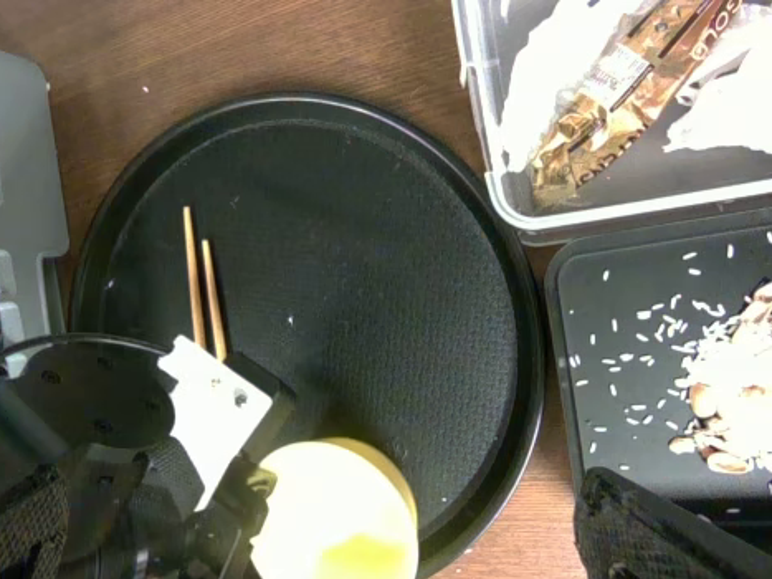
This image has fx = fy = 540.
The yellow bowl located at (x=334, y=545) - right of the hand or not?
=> Yes
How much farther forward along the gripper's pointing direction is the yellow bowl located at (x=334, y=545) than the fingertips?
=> Around 194 mm
